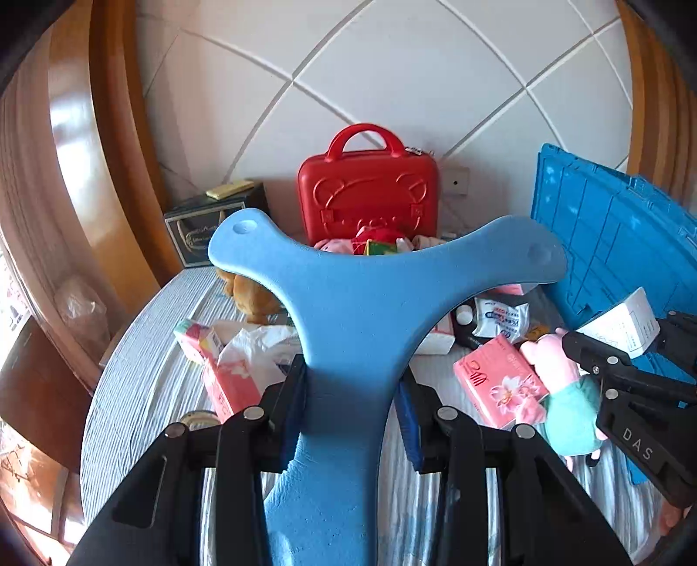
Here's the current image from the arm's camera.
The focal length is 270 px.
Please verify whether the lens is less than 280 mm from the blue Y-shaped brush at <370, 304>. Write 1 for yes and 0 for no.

1

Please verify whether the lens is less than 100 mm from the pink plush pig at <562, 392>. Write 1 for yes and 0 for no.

0

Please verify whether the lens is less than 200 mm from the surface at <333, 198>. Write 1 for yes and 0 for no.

0

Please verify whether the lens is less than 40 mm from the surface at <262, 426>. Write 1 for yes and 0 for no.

0

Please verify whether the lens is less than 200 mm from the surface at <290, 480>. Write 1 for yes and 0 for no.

1

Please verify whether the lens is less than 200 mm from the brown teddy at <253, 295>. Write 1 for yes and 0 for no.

0

